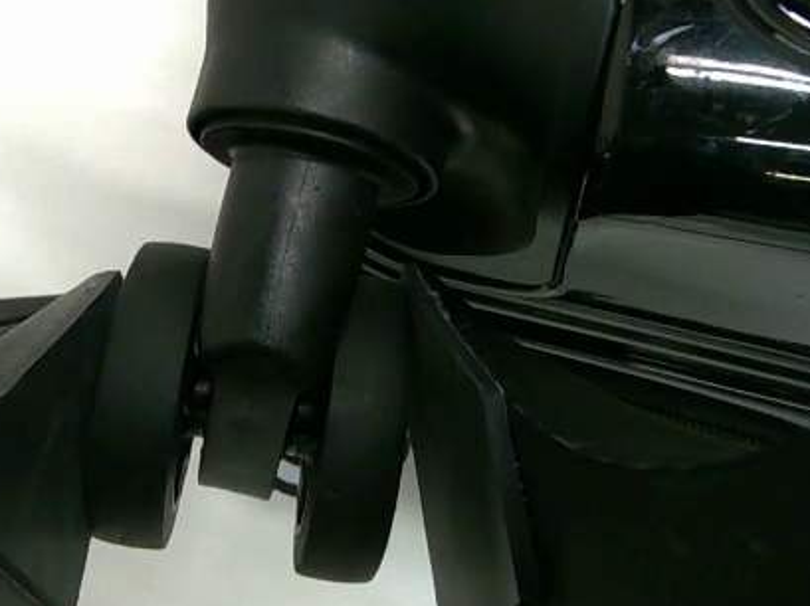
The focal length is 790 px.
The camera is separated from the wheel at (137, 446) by 12.5 centimetres.
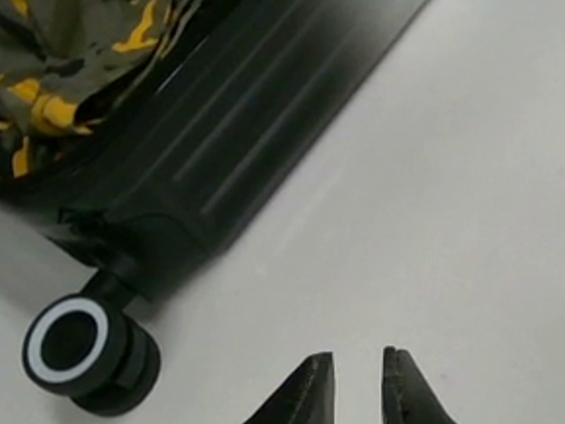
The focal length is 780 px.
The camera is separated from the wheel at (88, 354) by 38.2 centimetres.
